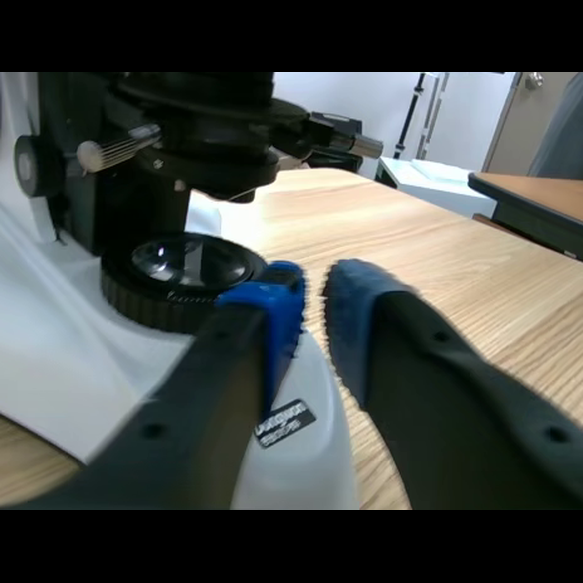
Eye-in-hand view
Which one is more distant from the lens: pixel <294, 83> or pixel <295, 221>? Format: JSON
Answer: {"answer": "pixel <294, 83>"}
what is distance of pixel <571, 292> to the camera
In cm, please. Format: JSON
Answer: {"answer_cm": 48.1}
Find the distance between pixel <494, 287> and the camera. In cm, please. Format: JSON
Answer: {"answer_cm": 45.5}
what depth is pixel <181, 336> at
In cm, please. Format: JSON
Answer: {"answer_cm": 16.3}
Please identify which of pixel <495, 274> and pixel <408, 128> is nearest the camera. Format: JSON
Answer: {"answer": "pixel <495, 274>"}
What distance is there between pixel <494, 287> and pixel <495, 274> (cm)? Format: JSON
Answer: {"answer_cm": 4.0}
